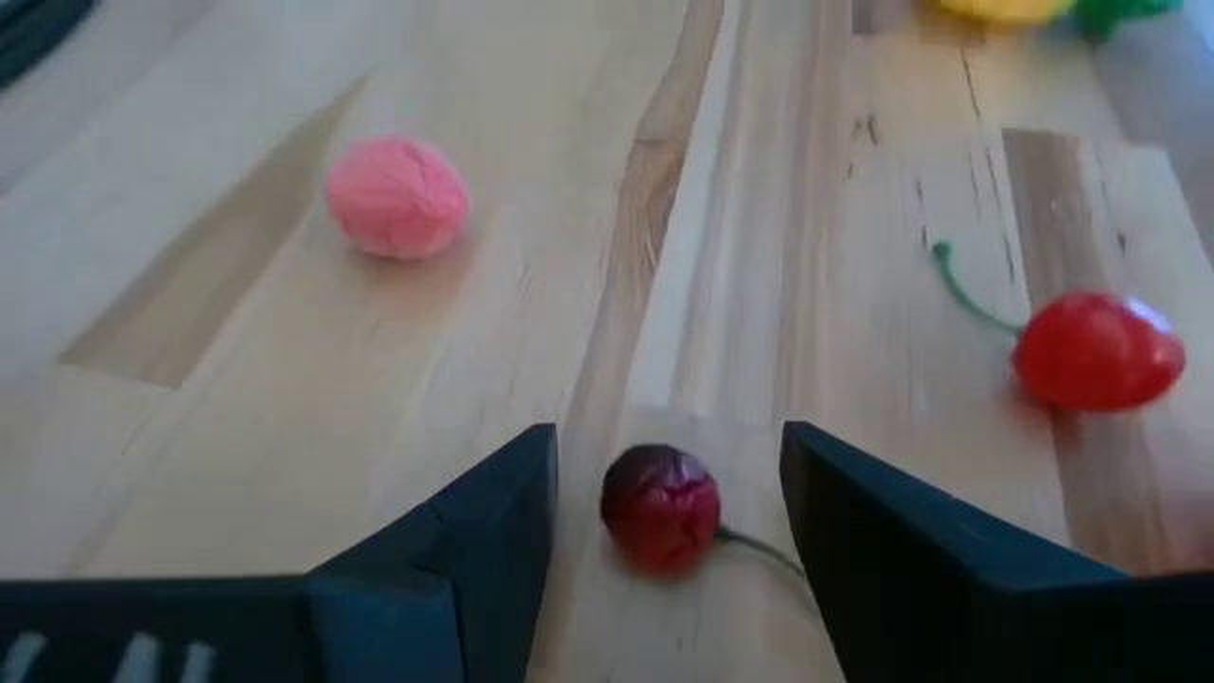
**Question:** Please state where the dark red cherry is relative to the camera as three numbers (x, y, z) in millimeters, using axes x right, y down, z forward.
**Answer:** (8, 28, 102)

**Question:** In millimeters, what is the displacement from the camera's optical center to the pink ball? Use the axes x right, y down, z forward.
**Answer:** (-47, -31, 132)

